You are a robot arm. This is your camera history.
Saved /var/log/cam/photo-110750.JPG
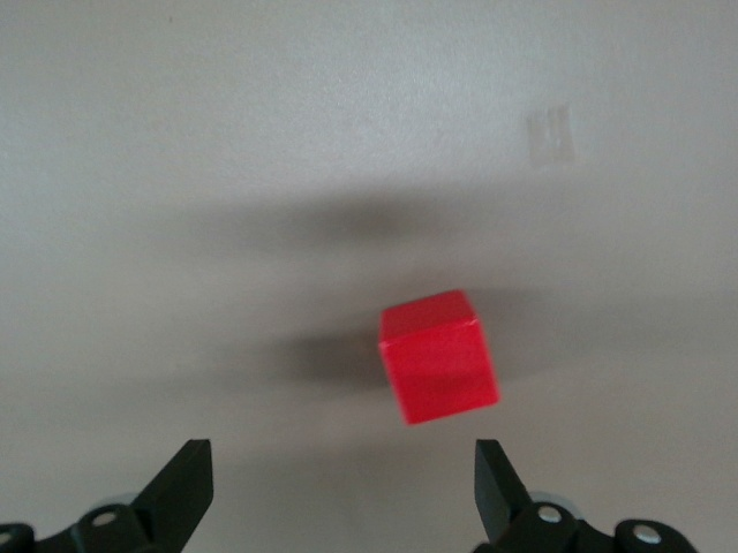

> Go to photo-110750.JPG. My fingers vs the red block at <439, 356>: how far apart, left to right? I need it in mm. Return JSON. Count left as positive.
{"left_mm": -42}
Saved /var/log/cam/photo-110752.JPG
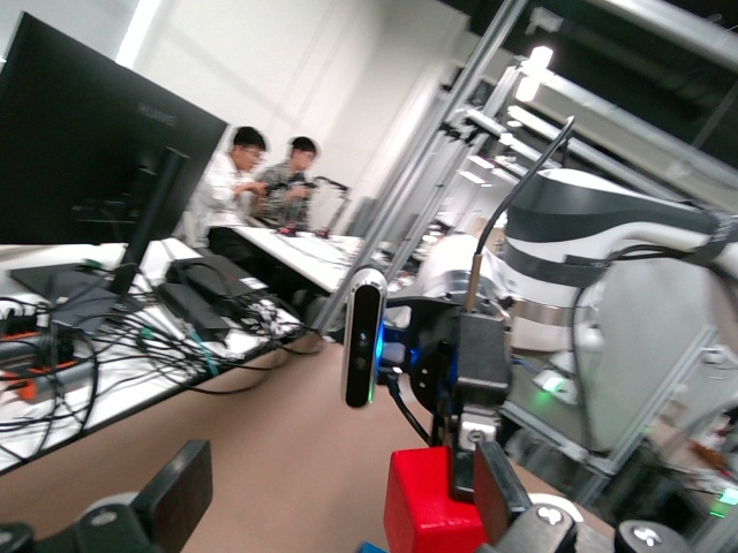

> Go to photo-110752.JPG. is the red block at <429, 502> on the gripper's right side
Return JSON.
{"answer": true}
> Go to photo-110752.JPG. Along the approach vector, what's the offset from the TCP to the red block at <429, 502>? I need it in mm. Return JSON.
{"answer_mm": 68}
